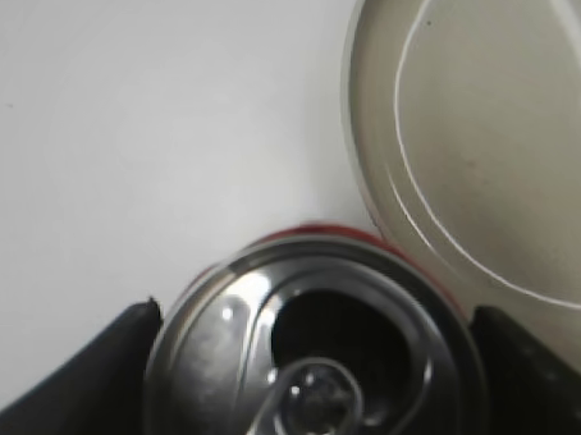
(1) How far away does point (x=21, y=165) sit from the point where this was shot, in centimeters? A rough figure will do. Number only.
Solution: 28
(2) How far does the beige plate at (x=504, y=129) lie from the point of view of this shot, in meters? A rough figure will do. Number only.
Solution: 0.23
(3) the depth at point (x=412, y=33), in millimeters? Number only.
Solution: 235
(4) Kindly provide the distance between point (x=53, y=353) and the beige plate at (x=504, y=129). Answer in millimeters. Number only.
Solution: 207
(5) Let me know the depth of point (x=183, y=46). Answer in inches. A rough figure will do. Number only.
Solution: 11
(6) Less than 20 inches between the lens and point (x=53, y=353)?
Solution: yes
